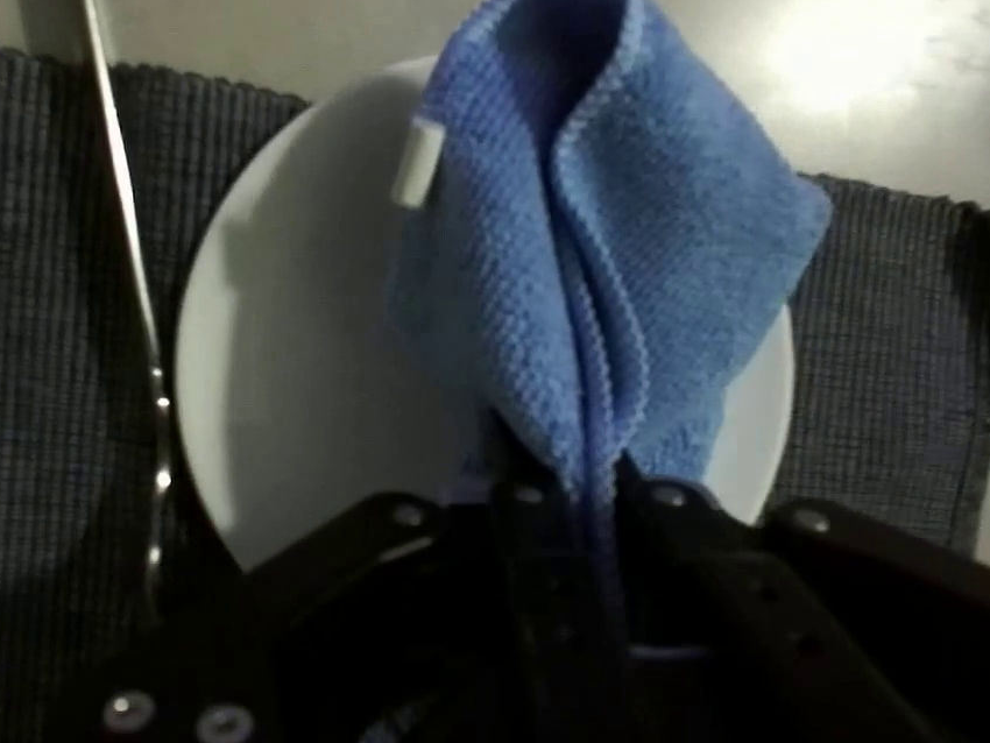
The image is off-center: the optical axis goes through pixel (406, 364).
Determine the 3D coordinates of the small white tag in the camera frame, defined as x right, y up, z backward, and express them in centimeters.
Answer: (0.4, 3.7, -13.7)
